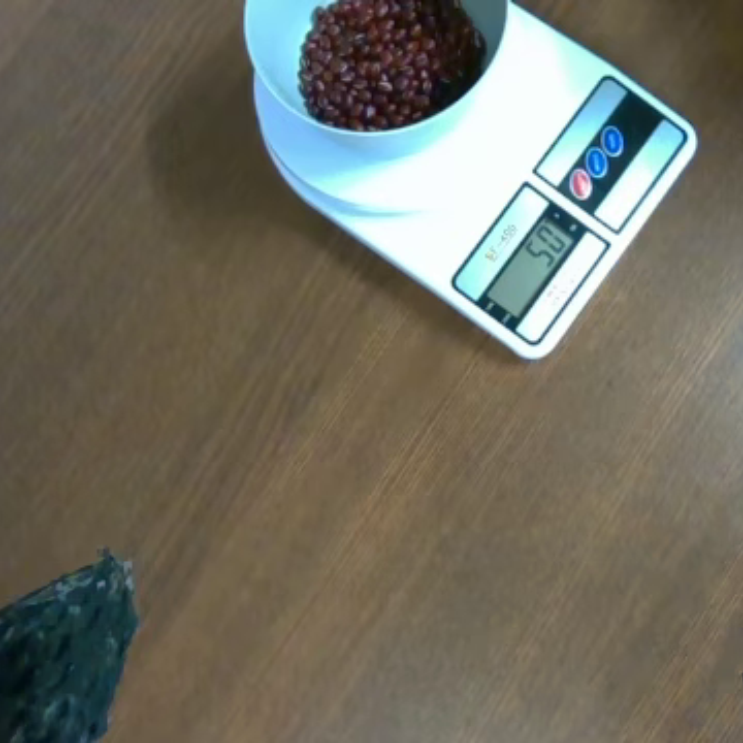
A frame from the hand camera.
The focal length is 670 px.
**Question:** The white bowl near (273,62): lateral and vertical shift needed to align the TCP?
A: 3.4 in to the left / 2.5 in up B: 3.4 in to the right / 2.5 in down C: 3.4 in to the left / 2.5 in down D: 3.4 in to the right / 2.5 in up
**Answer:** A: 3.4 in to the left / 2.5 in up

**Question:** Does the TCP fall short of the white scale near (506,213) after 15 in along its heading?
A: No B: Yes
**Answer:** A: No

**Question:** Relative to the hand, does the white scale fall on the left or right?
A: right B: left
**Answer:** A: right

